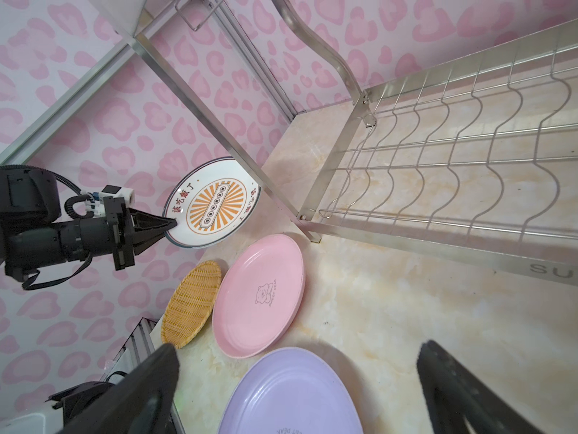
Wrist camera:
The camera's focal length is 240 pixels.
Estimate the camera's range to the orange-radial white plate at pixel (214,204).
Around 0.472 metres.
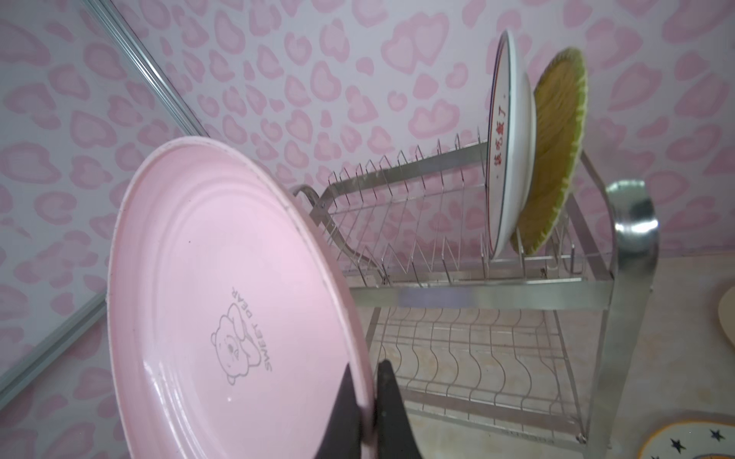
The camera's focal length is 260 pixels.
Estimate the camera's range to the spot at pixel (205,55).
Around 0.578 metres.
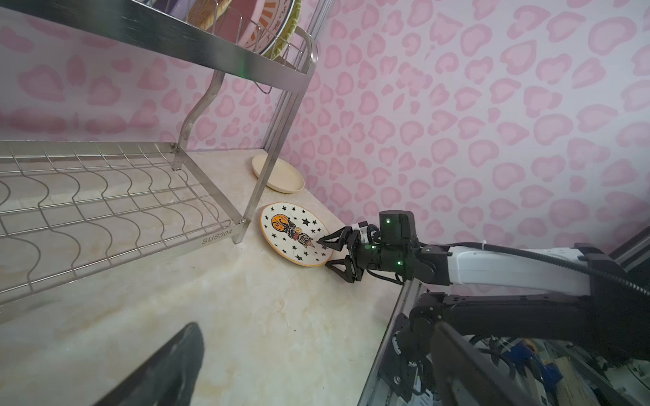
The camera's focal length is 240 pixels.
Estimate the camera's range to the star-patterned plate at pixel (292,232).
Around 0.656 metres.
